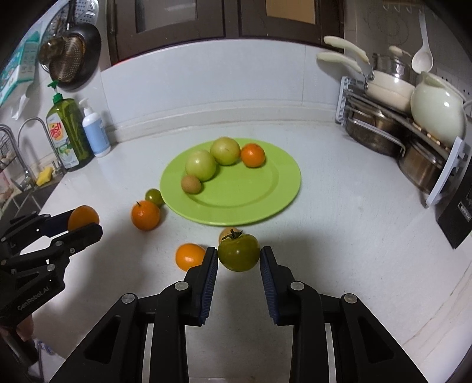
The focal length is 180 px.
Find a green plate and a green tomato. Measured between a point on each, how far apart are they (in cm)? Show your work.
Green plate: pixel (265, 200), depth ≈ 23.3 cm
Green tomato: pixel (239, 252), depth ≈ 11.2 cm
Offset in the image plane ≈ 4.9 cm
Depth offset = 23.3 - 11.2 = 12.1 cm
Total distance = √(offset in the image plane² + depth offset²) = √(4.9² + 12.1²) = 13.1 cm
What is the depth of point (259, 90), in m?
0.43
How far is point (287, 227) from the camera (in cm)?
21.8
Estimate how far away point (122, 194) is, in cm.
27.7
